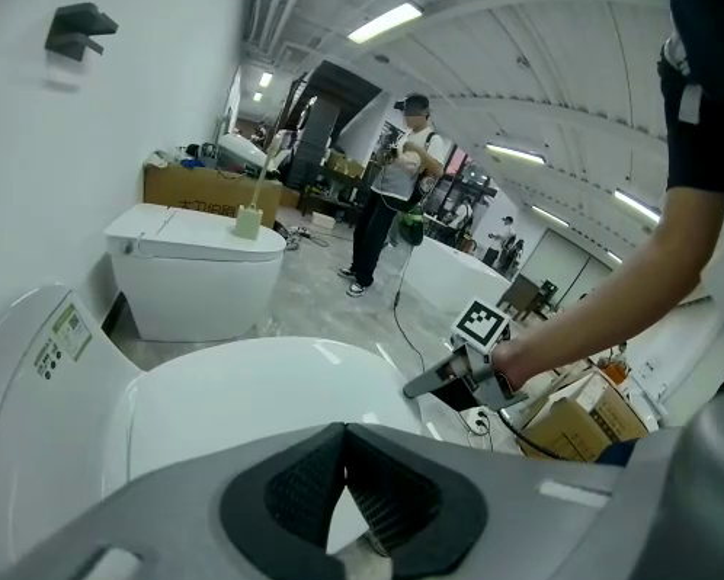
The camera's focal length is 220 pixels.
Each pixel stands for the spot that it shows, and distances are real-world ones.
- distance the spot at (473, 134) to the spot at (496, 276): 10.7 feet.
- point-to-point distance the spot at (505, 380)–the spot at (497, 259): 17.0 feet.
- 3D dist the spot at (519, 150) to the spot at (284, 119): 15.3 feet.
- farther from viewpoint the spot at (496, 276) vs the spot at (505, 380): The spot at (496, 276).
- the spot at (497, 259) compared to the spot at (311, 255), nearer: The spot at (311, 255).
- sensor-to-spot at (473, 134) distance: 12.5 feet.
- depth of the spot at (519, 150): 10.9 feet.
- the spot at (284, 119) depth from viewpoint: 13.2 feet.
